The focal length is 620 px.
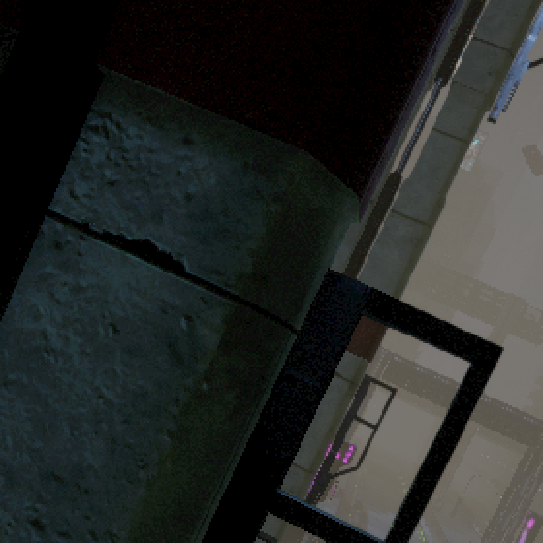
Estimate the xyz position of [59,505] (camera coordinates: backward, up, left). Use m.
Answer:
(-2.06, -0.82, 0.75)

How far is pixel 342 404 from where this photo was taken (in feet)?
40.1

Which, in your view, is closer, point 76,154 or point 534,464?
point 76,154

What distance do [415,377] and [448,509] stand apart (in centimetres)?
3593

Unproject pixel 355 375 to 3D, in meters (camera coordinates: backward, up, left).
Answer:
(-12.28, -2.13, -1.69)

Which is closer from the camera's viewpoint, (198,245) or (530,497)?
(198,245)

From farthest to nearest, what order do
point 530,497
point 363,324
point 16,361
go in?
point 530,497 > point 363,324 > point 16,361

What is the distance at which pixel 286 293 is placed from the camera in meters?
2.24

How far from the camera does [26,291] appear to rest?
224 cm

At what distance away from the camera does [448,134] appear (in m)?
13.0

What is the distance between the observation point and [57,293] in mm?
2216

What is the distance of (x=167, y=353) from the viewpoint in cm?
211

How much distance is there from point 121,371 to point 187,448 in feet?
1.15

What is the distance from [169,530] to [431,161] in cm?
1175

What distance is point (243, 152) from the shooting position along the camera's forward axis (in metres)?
2.20

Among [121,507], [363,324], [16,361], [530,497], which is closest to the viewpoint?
[121,507]

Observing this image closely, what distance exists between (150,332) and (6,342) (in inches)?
21.0

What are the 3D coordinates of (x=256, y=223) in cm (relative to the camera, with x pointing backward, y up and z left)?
(-215, 14, 5)

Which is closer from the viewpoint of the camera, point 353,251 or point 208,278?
point 208,278

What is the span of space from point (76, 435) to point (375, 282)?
1082cm

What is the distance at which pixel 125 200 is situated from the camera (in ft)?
7.35

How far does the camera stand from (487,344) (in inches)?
89.5

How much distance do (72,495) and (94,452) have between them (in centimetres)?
17
